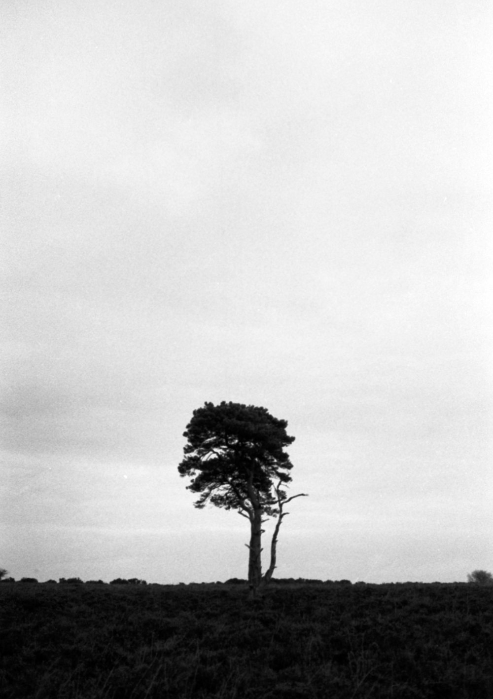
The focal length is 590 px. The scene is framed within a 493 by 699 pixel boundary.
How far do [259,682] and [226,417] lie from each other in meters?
23.7

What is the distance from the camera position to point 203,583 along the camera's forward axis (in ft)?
150

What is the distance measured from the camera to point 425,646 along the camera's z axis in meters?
13.9

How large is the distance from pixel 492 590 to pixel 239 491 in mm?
14620

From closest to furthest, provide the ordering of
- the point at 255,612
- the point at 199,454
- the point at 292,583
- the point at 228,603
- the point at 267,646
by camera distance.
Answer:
1. the point at 267,646
2. the point at 255,612
3. the point at 228,603
4. the point at 199,454
5. the point at 292,583

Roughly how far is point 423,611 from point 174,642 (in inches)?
395

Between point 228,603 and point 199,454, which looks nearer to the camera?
point 228,603

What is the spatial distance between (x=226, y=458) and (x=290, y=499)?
18.2ft

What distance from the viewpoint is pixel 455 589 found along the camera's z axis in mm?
27234

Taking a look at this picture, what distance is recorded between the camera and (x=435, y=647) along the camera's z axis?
14.0m

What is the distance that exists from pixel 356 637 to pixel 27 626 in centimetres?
884

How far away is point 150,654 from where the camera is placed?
12.9 m

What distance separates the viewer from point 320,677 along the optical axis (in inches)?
436

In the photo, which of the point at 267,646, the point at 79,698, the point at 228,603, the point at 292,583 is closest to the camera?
the point at 79,698

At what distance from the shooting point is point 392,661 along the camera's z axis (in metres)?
12.6

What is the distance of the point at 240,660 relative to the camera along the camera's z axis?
1264 centimetres

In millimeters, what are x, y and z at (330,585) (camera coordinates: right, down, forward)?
(5166, 14554, 36625)

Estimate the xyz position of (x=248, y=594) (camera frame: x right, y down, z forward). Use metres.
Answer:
(0.08, 11.45, 27.77)

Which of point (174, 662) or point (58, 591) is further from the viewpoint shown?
point (58, 591)

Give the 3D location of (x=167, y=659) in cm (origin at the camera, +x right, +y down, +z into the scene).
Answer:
(-161, 633, 1210)

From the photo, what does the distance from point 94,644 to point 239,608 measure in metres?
8.23

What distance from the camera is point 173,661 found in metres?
12.2

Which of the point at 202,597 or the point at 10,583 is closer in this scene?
the point at 202,597
